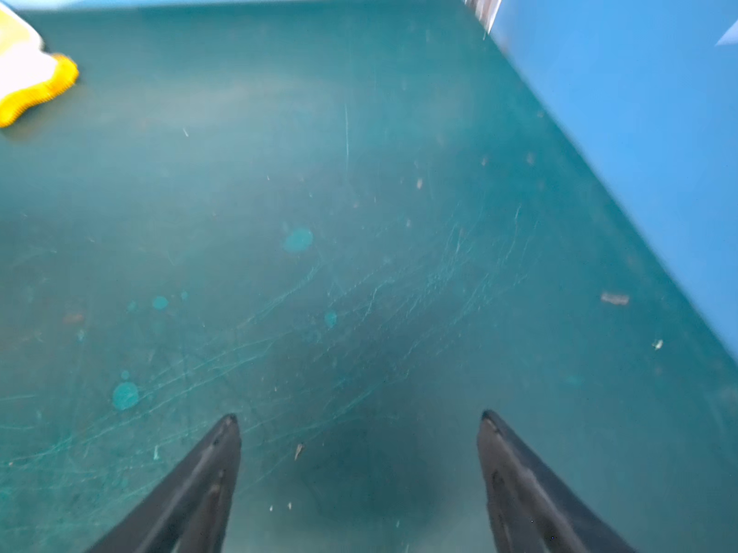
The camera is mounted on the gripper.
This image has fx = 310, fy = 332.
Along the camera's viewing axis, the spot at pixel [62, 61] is 9.8 inches out.
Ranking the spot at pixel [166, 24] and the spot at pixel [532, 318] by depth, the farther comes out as the spot at pixel [166, 24].
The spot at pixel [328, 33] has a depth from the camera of 12.9 inches.
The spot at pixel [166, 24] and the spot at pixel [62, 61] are 4.2 inches apart.
